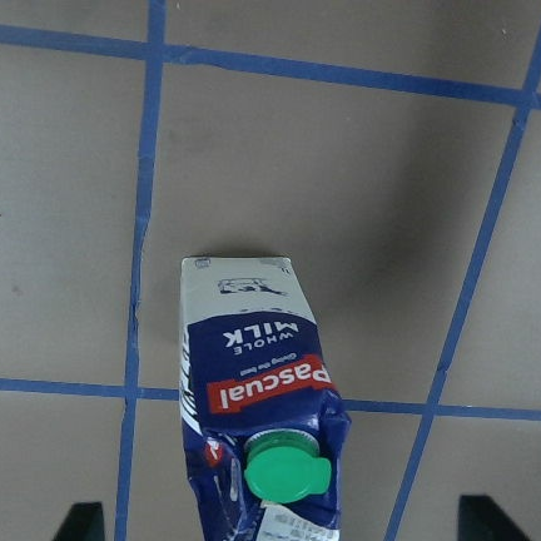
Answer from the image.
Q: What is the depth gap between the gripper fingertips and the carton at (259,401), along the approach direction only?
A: Approximately 0.089 metres.
